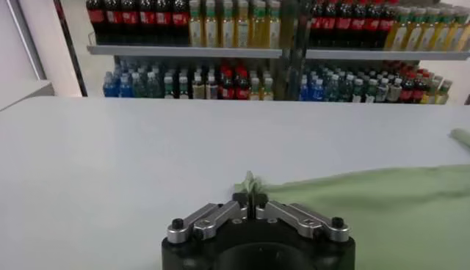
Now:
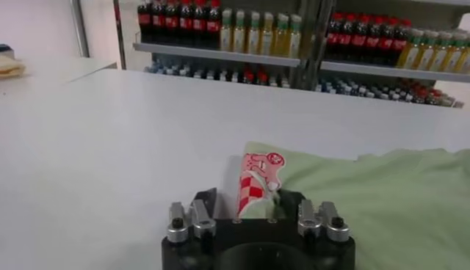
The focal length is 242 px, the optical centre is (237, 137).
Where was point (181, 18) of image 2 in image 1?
[141, 12]
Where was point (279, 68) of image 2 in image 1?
[259, 60]
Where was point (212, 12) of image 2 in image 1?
[177, 3]
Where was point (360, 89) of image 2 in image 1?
[348, 76]
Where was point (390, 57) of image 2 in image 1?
[377, 39]
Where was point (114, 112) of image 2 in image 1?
[24, 187]
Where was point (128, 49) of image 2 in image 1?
[82, 54]
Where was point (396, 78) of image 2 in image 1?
[383, 61]
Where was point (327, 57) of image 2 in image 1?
[312, 44]
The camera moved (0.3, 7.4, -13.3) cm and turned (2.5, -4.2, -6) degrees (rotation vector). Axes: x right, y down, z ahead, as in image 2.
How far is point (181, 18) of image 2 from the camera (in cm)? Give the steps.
Same point in image 1: (141, 12)
Lens distortion: small
Corrected for the turn = (141, 12) rotated by (-2.5, 4.2, 6) degrees = (175, 20)
Parallax in x = 175 − 181 = -6 px, too small to triangulate
Estimated depth ≈ 120.2 cm
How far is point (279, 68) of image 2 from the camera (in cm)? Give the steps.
Same point in image 1: (259, 60)
Lens distortion: small
Corrected for the turn = (259, 60) rotated by (-2.5, 4.2, 6) degrees = (284, 74)
Parallax in y = 74 − 68 = 6 px, too small to triangulate
Estimated depth ≈ 149.4 cm
